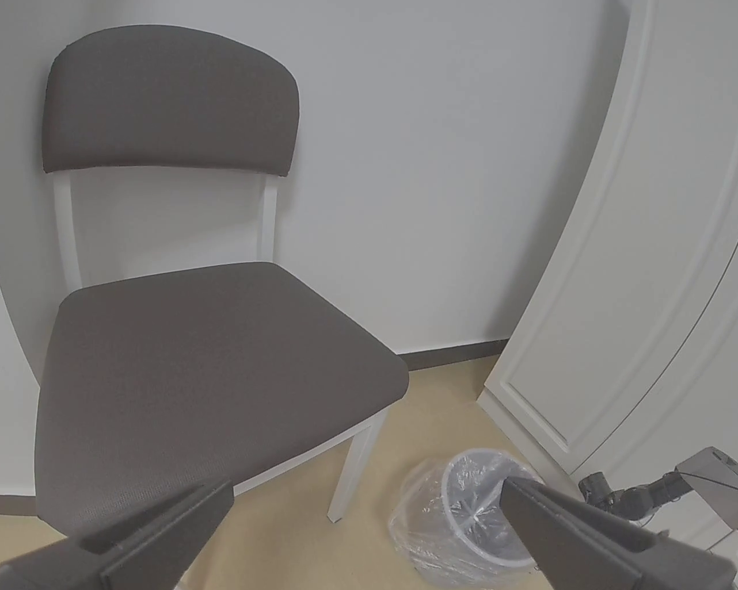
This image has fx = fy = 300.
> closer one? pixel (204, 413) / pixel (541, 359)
Pixel (204, 413).
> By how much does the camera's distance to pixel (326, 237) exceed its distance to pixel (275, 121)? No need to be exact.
9 in.
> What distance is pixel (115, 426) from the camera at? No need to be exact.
7 in.
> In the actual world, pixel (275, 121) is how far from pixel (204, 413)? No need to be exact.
18 in.
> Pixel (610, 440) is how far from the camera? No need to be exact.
22 in.
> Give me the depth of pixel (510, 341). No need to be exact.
34 in.
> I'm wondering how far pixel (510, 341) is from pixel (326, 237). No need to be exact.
25 in.
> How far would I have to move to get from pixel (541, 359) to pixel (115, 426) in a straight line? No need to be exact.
36 in.
